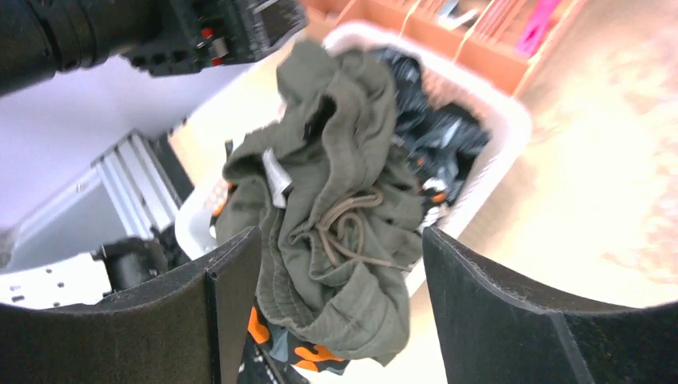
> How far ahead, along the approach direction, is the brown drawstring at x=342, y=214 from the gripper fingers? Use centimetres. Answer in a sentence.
For the fingertips to be even with the brown drawstring at x=342, y=214, the arm must advance 10 cm.
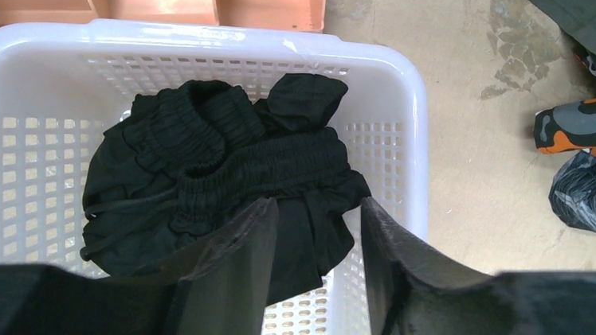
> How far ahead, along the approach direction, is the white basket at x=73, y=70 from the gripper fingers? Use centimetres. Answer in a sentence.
For the fingertips to be even with the white basket at x=73, y=70, the arm must advance 9 cm.
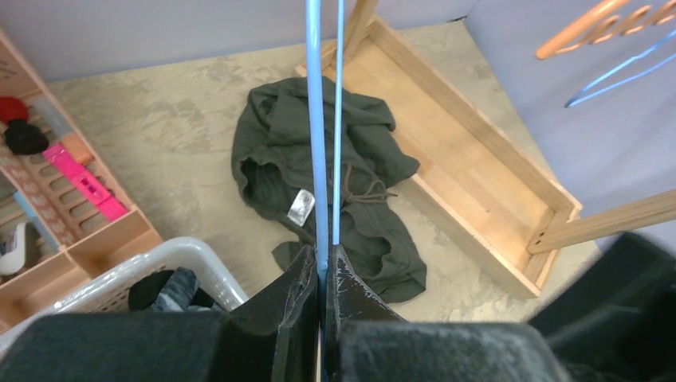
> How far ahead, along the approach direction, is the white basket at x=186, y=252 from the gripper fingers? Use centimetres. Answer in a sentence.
For the fingertips to be even with the white basket at x=186, y=252, the arm must advance 13 cm.
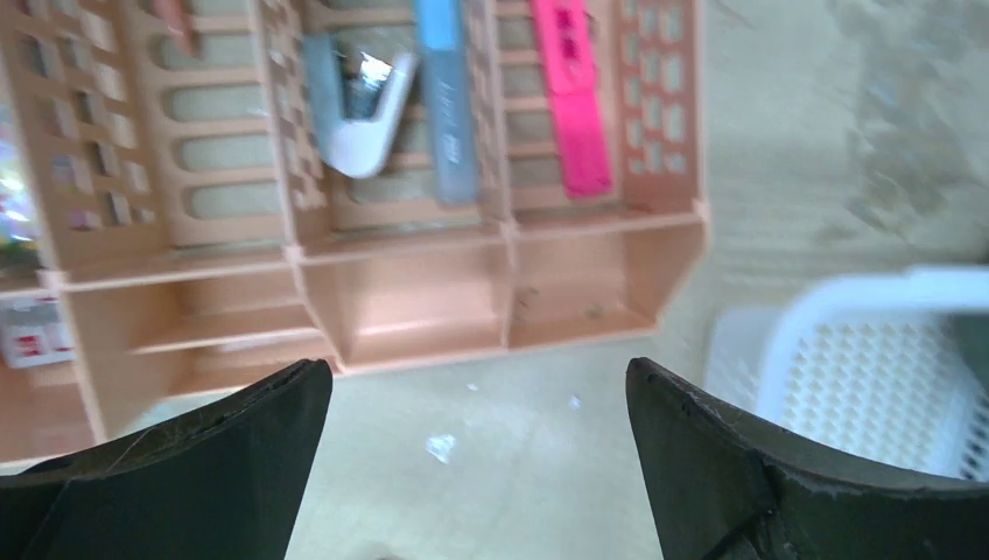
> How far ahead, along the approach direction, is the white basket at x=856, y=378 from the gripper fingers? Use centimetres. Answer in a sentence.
For the fingertips to be even with the white basket at x=856, y=378, the arm must advance 10 cm.
